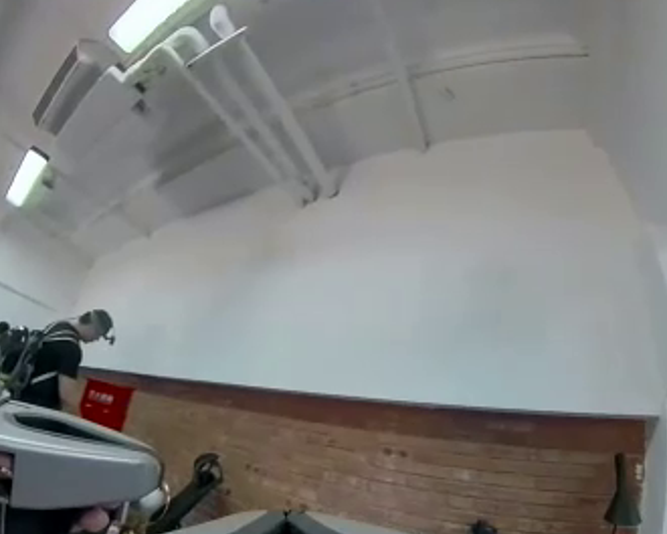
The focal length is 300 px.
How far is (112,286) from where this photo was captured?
311.5 cm

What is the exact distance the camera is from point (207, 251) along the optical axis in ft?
8.137

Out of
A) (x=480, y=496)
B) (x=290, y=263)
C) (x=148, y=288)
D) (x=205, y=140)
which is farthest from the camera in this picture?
(x=148, y=288)

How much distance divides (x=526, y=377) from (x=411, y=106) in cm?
162.1

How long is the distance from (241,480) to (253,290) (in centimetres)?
119.1

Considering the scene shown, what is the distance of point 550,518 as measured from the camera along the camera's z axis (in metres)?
0.813

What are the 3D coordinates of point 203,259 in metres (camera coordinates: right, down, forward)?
(-1.066, -0.095, 2.441)

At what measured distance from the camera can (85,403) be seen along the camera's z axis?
164.7 cm

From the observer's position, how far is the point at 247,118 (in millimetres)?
1788

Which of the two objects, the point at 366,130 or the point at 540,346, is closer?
the point at 540,346

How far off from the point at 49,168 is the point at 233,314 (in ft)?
7.989

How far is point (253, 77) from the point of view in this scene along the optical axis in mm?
1595

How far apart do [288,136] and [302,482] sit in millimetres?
1993

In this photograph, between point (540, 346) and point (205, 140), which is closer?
point (540, 346)

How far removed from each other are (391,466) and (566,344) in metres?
0.909

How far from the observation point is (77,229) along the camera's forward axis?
125.94 inches

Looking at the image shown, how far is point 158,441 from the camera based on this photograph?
5.685 feet

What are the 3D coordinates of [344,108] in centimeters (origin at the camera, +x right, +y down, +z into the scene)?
(8.6, -103.0, 201.1)

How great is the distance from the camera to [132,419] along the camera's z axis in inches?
77.58

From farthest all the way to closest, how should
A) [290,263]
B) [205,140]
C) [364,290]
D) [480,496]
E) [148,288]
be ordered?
[148,288]
[205,140]
[290,263]
[364,290]
[480,496]

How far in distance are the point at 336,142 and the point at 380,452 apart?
78.14 inches

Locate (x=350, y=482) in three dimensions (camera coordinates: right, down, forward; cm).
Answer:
(10.7, 97.2, 117.7)

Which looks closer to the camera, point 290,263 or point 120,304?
point 290,263
